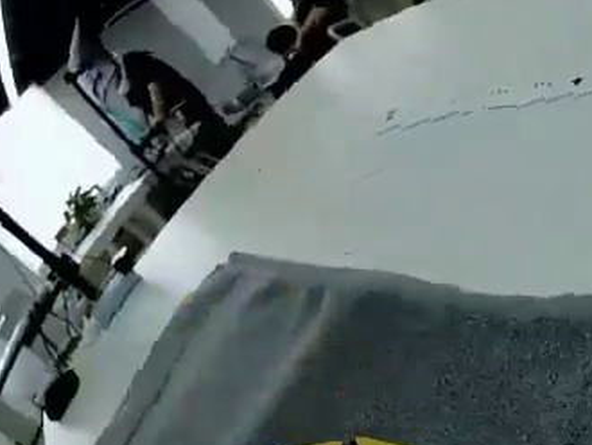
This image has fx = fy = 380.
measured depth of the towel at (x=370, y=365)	18 centimetres
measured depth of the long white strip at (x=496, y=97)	28 centimetres
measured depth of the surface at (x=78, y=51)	153 centimetres
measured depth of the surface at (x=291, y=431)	18 centimetres
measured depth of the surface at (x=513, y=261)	17 centimetres
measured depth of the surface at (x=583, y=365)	10 centimetres
